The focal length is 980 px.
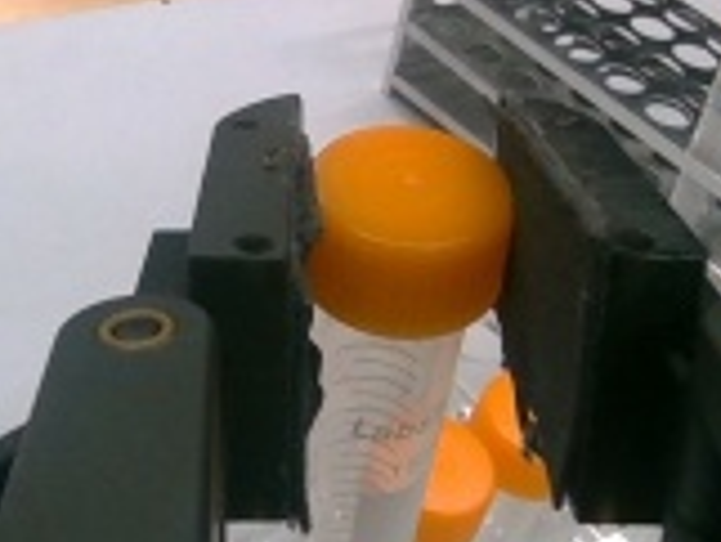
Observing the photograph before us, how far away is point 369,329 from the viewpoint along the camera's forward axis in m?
0.099

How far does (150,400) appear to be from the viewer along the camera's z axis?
0.064 meters

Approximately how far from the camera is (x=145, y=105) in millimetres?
424

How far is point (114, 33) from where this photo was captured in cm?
46.1

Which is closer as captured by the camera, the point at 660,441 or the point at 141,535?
the point at 141,535

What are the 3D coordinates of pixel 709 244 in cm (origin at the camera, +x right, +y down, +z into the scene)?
(12.2, -1.0, 35.1)

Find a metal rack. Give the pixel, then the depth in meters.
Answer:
[669, 78], 0.381 meters

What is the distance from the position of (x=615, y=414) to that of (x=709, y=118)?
279 millimetres

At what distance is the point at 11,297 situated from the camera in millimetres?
330

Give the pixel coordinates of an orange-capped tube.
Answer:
(405, 226)

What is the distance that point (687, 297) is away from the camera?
3.13 inches

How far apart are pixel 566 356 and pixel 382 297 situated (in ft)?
0.065

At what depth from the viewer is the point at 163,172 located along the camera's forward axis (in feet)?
1.293

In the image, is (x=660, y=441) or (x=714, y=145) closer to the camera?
(x=660, y=441)

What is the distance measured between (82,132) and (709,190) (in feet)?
0.812

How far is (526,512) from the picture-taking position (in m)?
0.186

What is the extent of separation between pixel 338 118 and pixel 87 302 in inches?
6.35

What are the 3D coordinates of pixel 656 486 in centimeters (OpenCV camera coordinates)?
(2.5, 1.8, 8.8)
